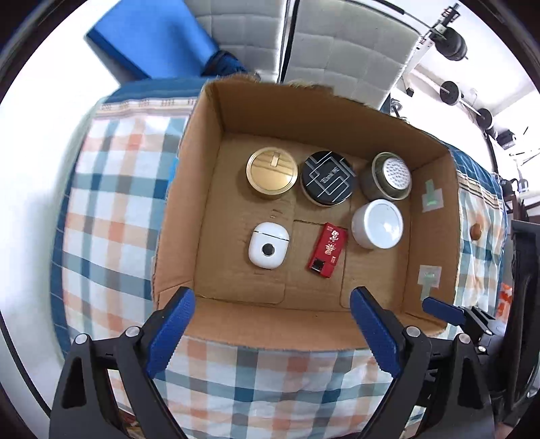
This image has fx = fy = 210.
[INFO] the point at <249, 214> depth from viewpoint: 262 millimetres
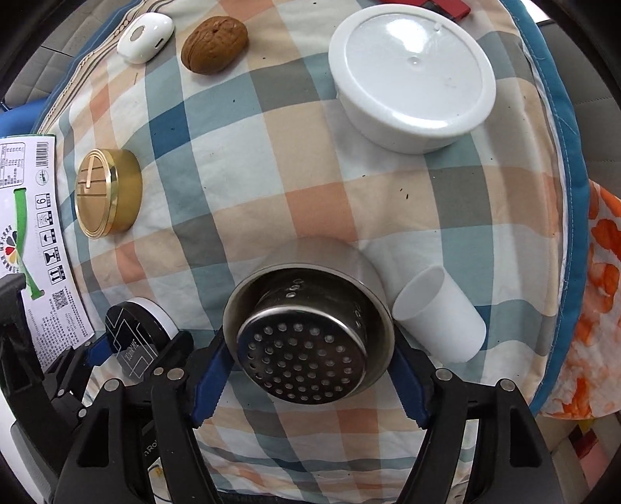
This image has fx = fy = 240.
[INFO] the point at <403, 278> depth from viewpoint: 110 millimetres
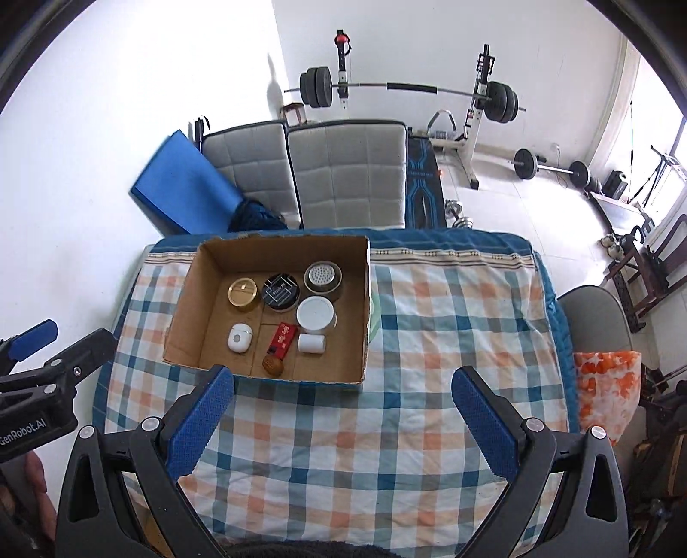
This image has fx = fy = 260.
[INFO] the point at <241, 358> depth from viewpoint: 452 millimetres
